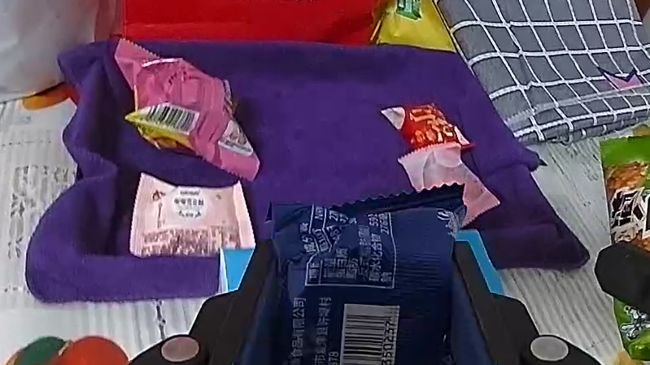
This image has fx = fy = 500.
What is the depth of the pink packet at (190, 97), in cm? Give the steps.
Physical span ≈ 5.4 cm
Opposite edges: (171, 147), (201, 70)
Apparent span = √((201 - 171)² + (147 - 70)²) = 83 px
Depth = focal length · physical span / apparent span = 500 · 5.4 / 83 = 32.5 cm
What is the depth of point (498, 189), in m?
0.390
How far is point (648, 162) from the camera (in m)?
0.151
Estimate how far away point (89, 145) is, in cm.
29.5
